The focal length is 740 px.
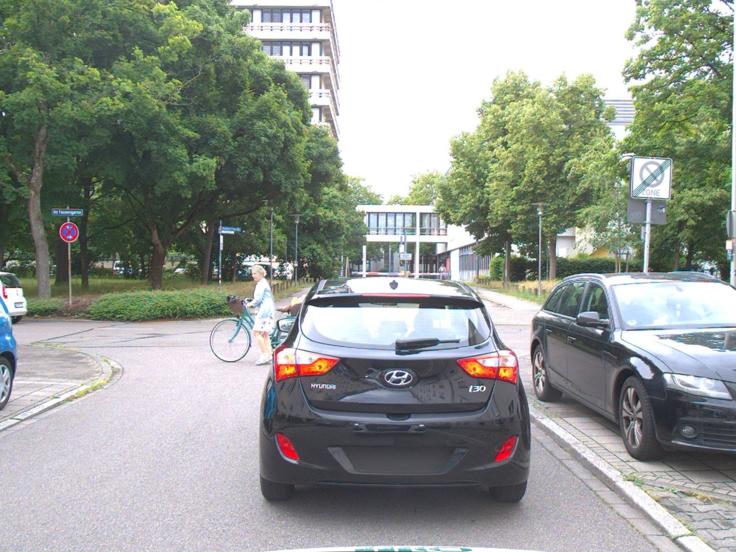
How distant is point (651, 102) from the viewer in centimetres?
2550

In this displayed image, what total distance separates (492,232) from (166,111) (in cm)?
2948

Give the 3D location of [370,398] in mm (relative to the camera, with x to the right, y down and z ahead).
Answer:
(16, 689, 4397)

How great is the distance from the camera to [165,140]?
87.2ft

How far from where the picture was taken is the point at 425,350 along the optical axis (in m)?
4.49

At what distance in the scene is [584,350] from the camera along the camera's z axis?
7166 millimetres

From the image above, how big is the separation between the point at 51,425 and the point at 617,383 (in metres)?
5.72

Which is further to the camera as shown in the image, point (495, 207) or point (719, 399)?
point (495, 207)

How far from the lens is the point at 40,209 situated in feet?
94.5

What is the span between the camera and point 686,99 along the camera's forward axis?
23.2 m

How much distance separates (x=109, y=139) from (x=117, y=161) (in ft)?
4.09

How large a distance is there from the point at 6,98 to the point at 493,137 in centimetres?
3345

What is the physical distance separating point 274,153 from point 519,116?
2059 cm

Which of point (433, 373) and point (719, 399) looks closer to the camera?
point (433, 373)

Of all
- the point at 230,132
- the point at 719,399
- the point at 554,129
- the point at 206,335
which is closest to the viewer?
the point at 719,399

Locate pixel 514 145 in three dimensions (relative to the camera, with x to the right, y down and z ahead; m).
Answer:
(8.66, -7.33, 43.66)

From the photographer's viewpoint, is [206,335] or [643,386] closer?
[643,386]

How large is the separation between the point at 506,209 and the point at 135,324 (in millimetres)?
26609

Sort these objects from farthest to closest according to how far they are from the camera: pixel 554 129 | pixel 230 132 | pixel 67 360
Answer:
1. pixel 554 129
2. pixel 230 132
3. pixel 67 360

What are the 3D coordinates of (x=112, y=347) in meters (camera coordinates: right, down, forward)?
(-5.30, 1.41, 15.46)

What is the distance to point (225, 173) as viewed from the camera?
94.7ft

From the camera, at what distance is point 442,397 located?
4475 mm

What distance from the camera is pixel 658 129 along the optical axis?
29.5 m
